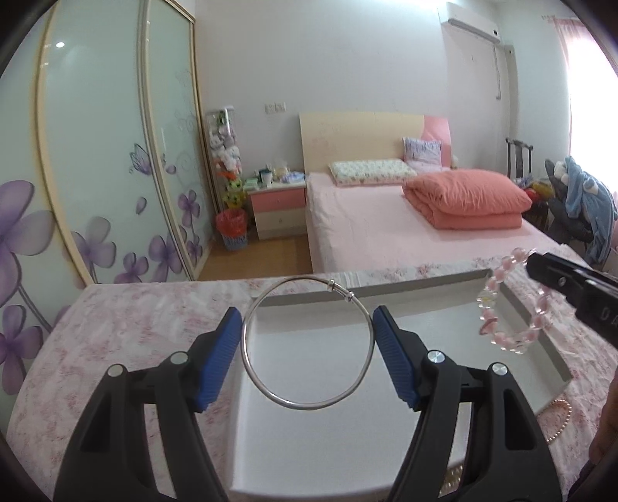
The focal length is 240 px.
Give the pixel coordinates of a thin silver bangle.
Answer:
(309, 404)

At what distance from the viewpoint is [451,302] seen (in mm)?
265

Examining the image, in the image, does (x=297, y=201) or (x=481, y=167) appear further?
(x=481, y=167)

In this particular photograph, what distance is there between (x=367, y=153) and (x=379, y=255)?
4.589 feet

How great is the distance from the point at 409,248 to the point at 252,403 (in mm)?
941

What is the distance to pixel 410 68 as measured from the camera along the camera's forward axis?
160.6 centimetres

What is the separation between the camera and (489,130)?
188.7 cm

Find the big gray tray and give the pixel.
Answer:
(544,341)

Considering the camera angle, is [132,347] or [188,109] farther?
[188,109]

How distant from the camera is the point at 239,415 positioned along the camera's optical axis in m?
0.168

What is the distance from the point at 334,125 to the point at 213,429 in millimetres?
2147

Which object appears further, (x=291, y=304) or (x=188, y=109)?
(x=188, y=109)

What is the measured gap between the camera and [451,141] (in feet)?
6.521

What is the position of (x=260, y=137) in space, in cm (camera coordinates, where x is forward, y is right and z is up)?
(193.1, -42.8, 103.2)

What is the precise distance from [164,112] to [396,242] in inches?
64.75

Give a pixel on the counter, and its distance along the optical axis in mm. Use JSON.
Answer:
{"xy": [128, 340], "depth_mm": 245}

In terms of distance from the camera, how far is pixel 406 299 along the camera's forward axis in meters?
0.271

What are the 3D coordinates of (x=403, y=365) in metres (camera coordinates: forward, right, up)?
(0.072, 0.033, -0.040)

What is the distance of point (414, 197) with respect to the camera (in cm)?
133.6

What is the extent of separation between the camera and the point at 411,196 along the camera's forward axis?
1.373 metres

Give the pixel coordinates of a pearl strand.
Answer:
(560,421)
